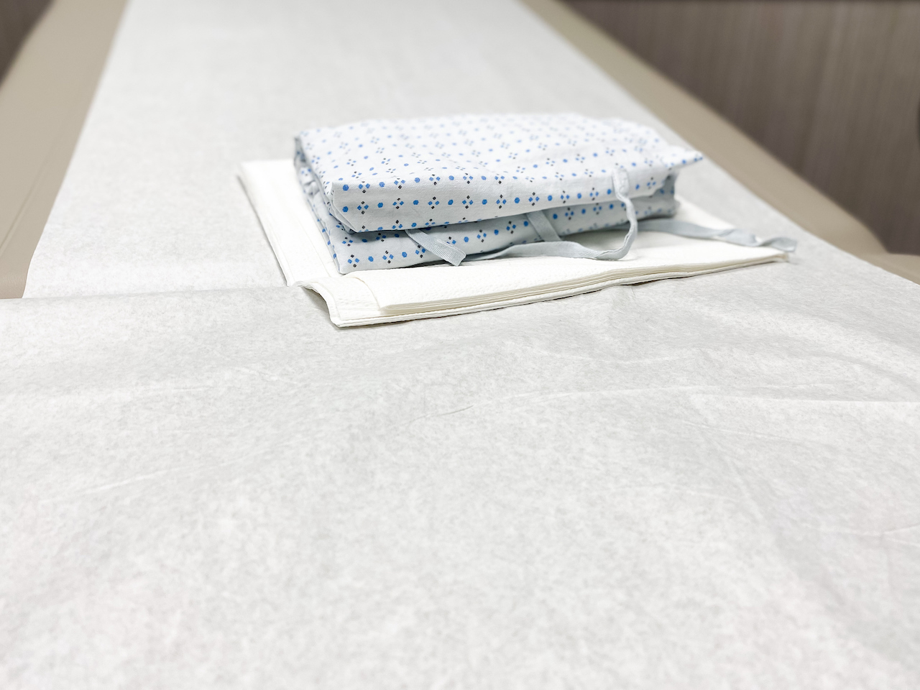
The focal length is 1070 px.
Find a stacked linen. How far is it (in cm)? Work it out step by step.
Pixel: (482, 274)
Edges: (276, 256), (784, 259)
Size in pixels = sqrt((784 - 276)**2 + (259 - 256)**2) = 508 px
True size ~ 30.6 cm
Distance = focal length * true size / size in pixels = 1070 * 30.6 / 508 = 64.5 cm
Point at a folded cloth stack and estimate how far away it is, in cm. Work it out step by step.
Pixel: (482, 187)
Edges: (305, 195), (699, 158)
Size in pixels = sqrt((699 - 305)**2 + (195 - 158)**2) = 396 px
True size ~ 24.9 cm
Distance = focal length * true size / size in pixels = 1070 * 24.9 / 396 = 67.3 cm
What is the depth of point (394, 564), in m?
0.463
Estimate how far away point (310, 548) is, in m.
0.466
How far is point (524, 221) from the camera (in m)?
0.675
